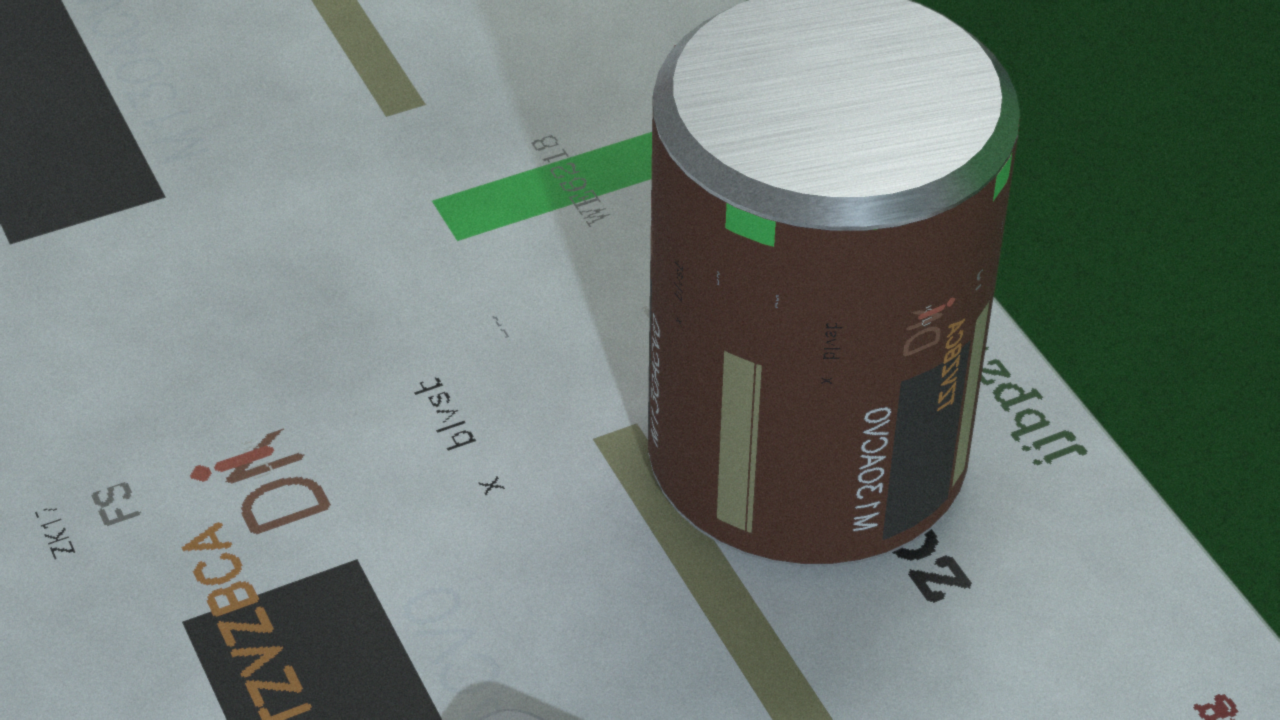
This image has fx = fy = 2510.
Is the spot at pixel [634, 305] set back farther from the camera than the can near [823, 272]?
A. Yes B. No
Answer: A
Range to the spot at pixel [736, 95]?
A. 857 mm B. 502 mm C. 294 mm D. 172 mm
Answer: B
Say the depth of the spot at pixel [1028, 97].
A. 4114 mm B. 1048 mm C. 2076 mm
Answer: C
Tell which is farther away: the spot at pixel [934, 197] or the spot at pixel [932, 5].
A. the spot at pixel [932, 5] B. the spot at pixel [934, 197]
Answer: A
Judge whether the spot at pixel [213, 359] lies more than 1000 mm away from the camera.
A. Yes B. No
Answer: B
